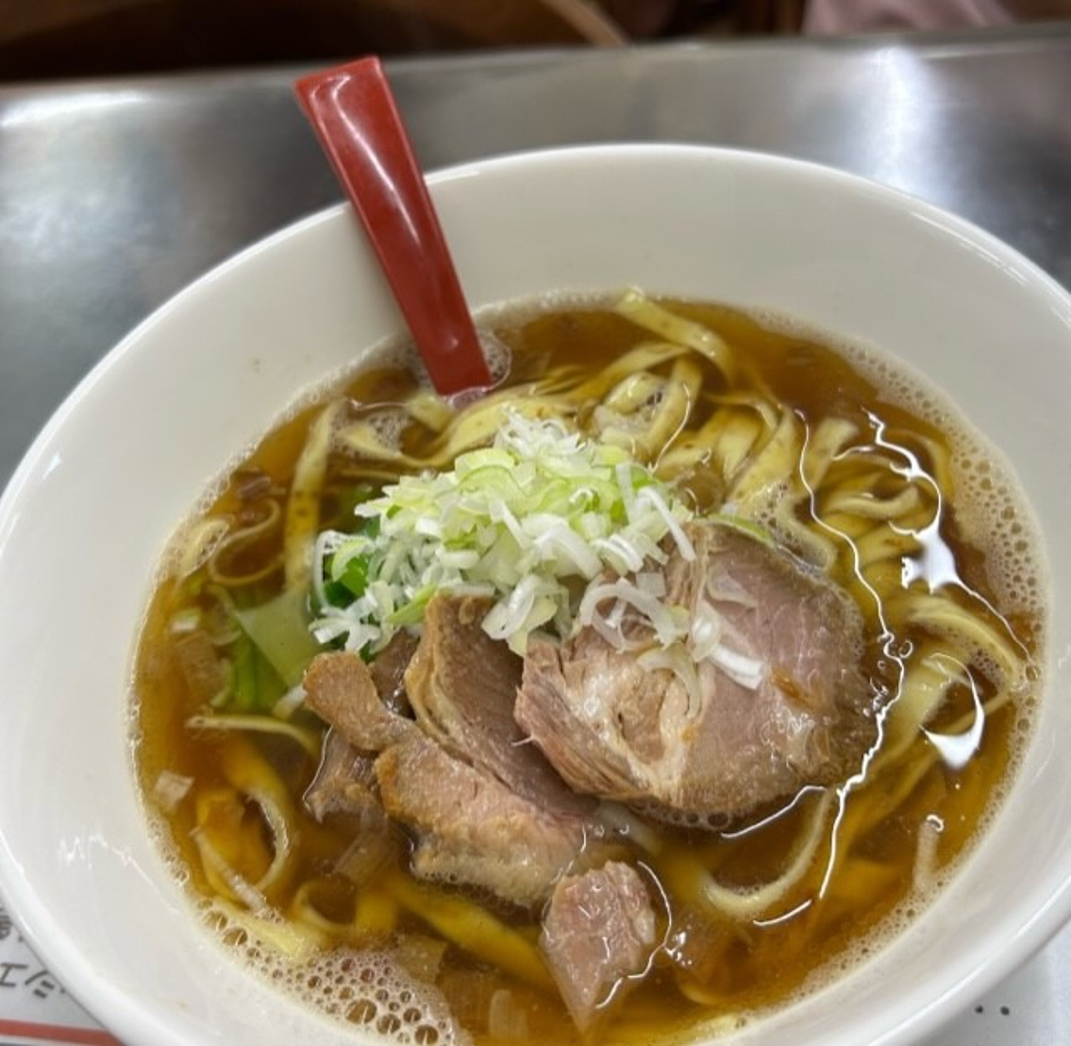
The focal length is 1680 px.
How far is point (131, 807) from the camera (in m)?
0.314
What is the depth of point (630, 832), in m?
0.311
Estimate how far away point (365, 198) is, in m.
0.359
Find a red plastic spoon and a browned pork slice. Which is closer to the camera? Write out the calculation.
Red plastic spoon: at (395, 216), depth ~ 36.0 cm
Browned pork slice: at (730, 703), depth ~ 31.3 cm
Depths: 31.3 < 36.0
Closer to the camera: browned pork slice
